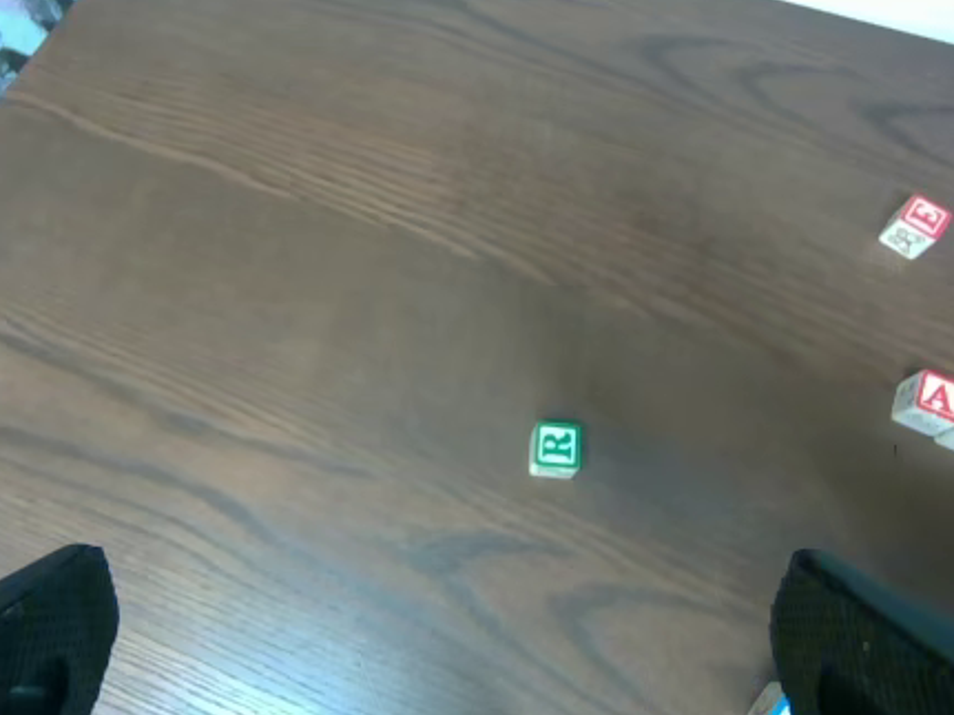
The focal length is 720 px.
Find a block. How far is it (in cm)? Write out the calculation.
Position in the image: (921, 220)
Edge pixels: (899, 253), (931, 203)
Apparent size = sqrt((931 - 899)^2 + (253 - 203)^2) = 59 px
True size ≈ 4.1 cm
Distance = focal length * true size / apparent size = 720 * 4.1 / 59 = 50.0 cm
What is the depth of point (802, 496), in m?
0.480
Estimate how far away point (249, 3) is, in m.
0.663
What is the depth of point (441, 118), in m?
0.607
